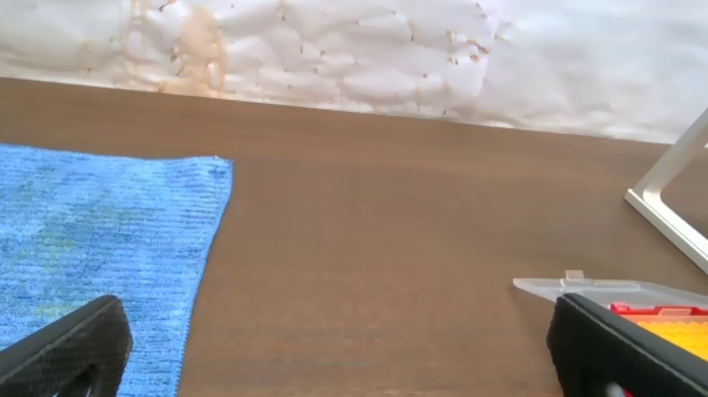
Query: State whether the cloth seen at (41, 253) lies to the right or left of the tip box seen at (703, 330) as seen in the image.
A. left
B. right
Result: A. left
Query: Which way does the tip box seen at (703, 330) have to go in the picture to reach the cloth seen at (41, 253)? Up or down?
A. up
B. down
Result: A. up
